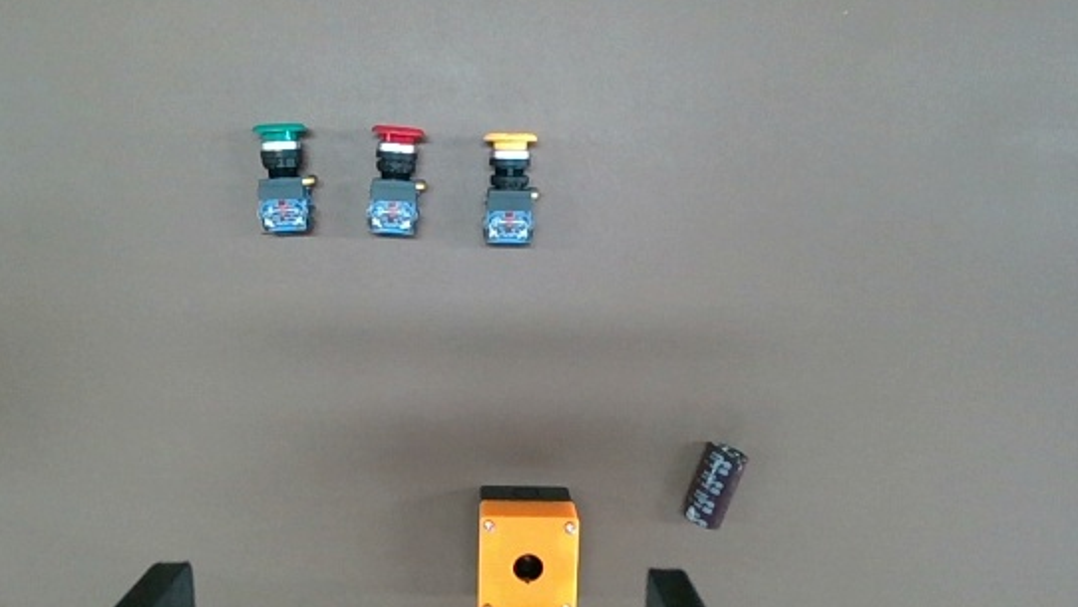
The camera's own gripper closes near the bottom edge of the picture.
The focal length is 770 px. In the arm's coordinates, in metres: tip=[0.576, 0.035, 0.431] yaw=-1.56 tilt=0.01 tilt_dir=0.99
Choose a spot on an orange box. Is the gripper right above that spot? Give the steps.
Orange box: at (528, 524)
Where the gripper would land: (466, 324)
Offset right in the picture: about 0.045 m
Offset up in the picture: about -0.138 m
Picture right, in the arm's axes = (cos(yaw), sin(yaw)) = (cos(-1.56), sin(-1.56)) = (0.011, -1.000)
Picture up, in the arm's axes = (-sin(yaw), cos(yaw)) = (1.000, 0.011)
Move = offset right * picture right + offset up * picture up = 0.045 * (0.011, -1.000) + (-0.138) * (1.000, 0.011) = (-0.138, -0.047) m
Target = tip + move = (0.576, 0.035) + (-0.138, -0.047) = (0.438, -0.012) m
Length of the move = sqrt((-0.138)^2 + (-0.047)^2) = 0.146 m
Lined up (within 0.02 m)? 0.146 >= 0.02, so no
